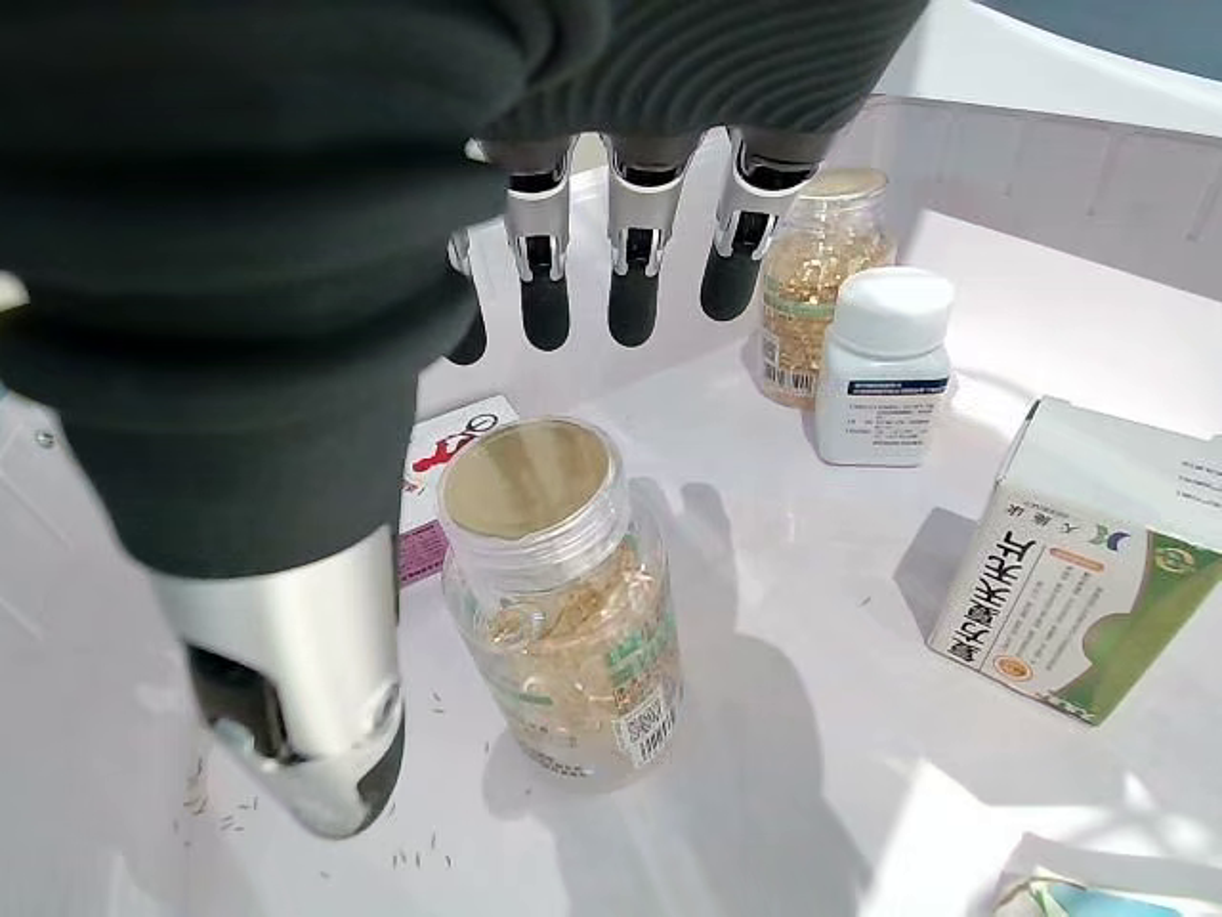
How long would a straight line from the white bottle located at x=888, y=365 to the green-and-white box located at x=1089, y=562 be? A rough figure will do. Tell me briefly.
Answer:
I get 10 centimetres.
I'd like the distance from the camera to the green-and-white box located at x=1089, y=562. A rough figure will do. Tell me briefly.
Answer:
Close to 14 centimetres.
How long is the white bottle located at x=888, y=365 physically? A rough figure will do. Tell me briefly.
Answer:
That's around 8 centimetres.
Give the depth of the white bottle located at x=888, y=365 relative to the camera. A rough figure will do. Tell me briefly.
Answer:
That's 22 centimetres.
